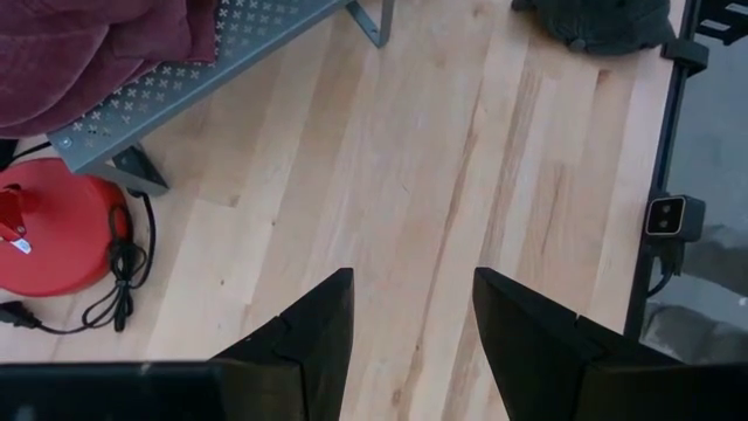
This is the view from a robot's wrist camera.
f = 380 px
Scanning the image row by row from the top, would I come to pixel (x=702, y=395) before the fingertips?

No.

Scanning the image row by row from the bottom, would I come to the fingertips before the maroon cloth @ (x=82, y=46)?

Yes.

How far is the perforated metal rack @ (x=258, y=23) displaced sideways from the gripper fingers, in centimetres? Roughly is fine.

About 11 cm to the left.

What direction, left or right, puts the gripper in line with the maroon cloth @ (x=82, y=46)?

Pretty sure it's left.

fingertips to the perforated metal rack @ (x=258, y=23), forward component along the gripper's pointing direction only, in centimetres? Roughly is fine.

The perforated metal rack @ (x=258, y=23) is 25 cm ahead.

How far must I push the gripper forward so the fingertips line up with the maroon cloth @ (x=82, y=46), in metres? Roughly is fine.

0.17 m ahead.

